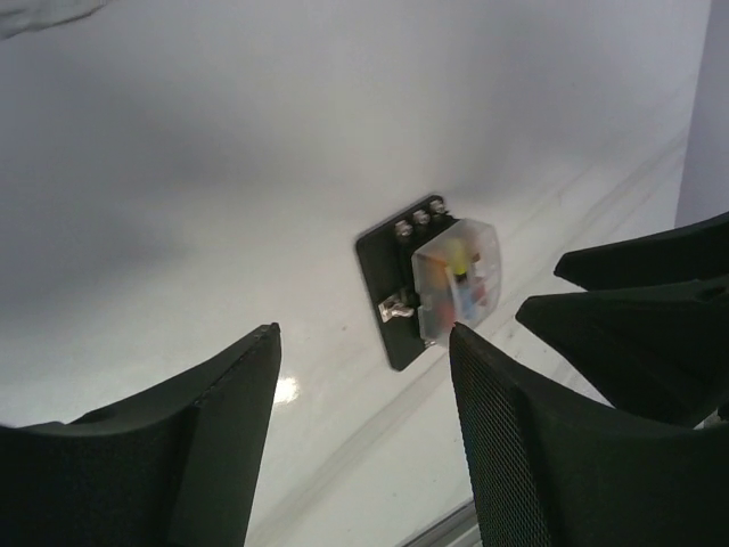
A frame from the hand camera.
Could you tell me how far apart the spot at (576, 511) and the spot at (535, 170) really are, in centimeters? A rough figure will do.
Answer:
30 centimeters
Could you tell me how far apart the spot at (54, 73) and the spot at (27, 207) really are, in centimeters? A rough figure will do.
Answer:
4 centimeters
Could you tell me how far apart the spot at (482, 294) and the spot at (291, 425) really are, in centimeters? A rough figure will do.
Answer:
12 centimeters
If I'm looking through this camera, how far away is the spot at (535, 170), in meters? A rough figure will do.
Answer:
0.33 meters
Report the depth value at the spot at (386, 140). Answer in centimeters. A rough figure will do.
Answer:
22 centimeters
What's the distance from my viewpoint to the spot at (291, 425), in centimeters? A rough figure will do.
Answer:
21 centimeters
